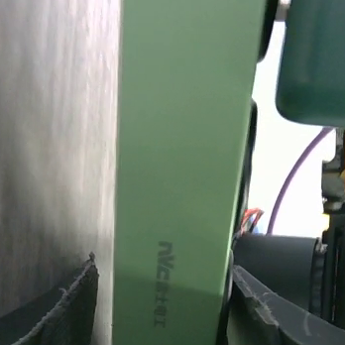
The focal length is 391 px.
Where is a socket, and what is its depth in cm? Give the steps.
Location: (179, 177)
Edges: (116, 214), (234, 218)
Apparent span = √((234 - 116)² + (218 - 214)²) = 118 px
True span ≈ 2.7 cm
Distance = focal length × true span / apparent span = 391 × 2.7 / 118 = 8.9 cm
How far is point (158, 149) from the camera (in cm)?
8.3
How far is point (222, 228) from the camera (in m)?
0.090
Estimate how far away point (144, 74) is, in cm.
7.8
